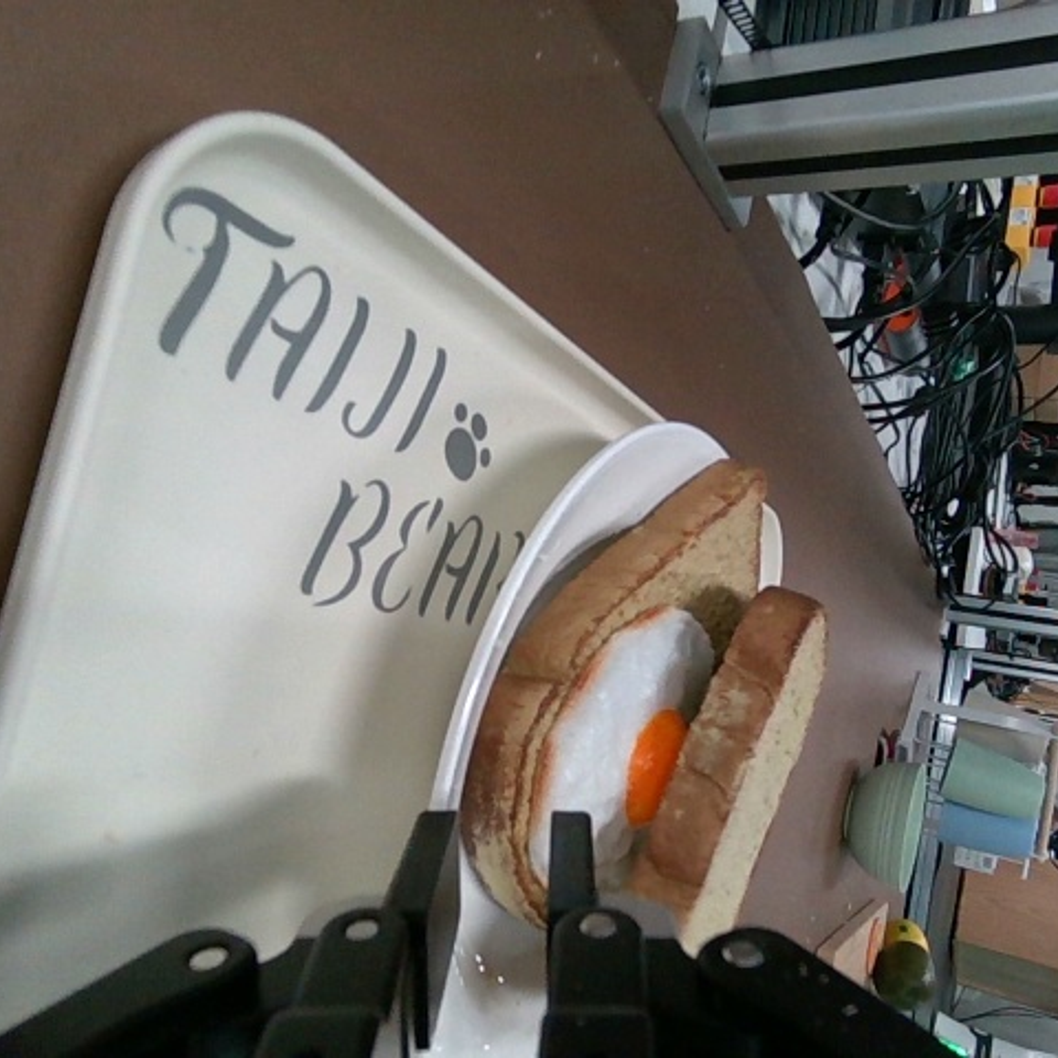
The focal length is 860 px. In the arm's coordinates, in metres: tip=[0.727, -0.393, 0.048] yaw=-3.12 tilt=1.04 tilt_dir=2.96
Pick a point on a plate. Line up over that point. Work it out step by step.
Plate: pixel (494, 1001)
Going straight down, the gripper lands at: (314, 791)
Gap right in the picture ≈ 0.043 m
Gap up in the picture ≈ -0.086 m
Picture right, in the arm's axes = (cos(yaw), sin(yaw)) = (cos(-3.12), sin(-3.12)) = (-1.000, -0.022)
Picture up, in the arm's axes = (-sin(yaw), cos(yaw)) = (0.022, -1.000)
Move = gap right × picture right + gap up × picture up = 0.043 × (-1.000, -0.022) + (-0.086) × (0.022, -1.000) = (-0.045, 0.085) m
Target = tip + move = (0.727, -0.393) + (-0.045, 0.085) = (0.682, -0.308) m
Length of the move = √((-0.045)² + 0.085²) = 0.096 m
Lined up already (within 0.02 m)? 0.096 ≥ 0.02, so no
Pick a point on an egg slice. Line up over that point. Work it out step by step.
Egg slice: pixel (618, 737)
Going straight down, the gripper lands at: (314, 791)
Gap right in the picture ≈ 0.080 m
Gap up in the picture ≈ -0.015 m (measured parallel to the ground, though from here the point appears above the landing spot)
Picture right, in the arm's axes = (cos(yaw), sin(yaw)) = (cos(-3.12), sin(-3.12)) = (-1.000, -0.022)
Picture up, in the arm's axes = (-sin(yaw), cos(yaw)) = (0.022, -1.000)
Move = gap right × picture right + gap up × picture up = 0.080 × (-1.000, -0.022) + (-0.015) × (0.022, -1.000) = (-0.080, 0.013) m
Target = tip + move = (0.727, -0.393) + (-0.080, 0.013) = (0.647, -0.380) m
Length of the move = √((-0.080)² + 0.013²) = 0.081 m
Lined up already (within 0.02 m)? 0.081 ≥ 0.02, so no
